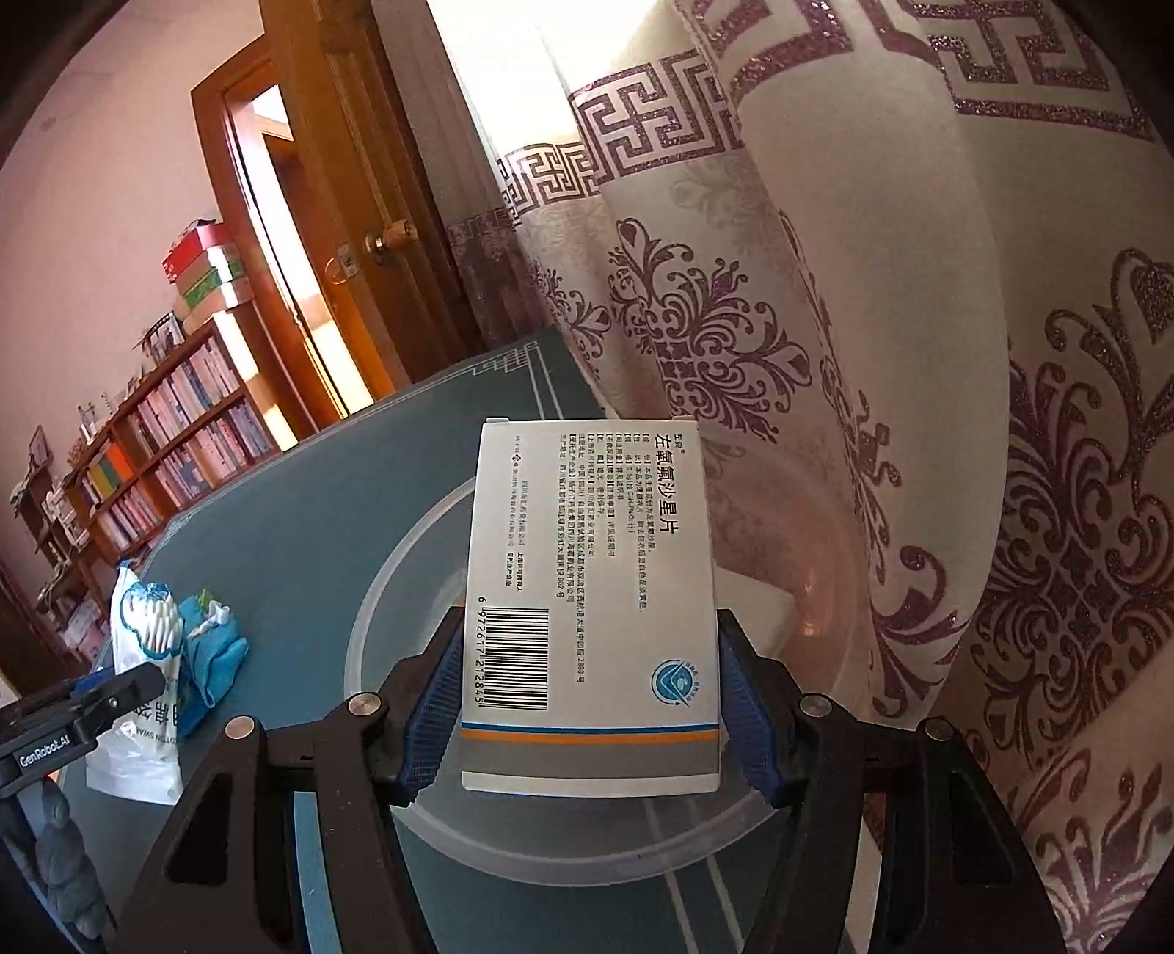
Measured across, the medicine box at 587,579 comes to 6 cm.
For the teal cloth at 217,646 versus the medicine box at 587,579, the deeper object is the teal cloth.
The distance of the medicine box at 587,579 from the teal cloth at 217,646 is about 29 cm.
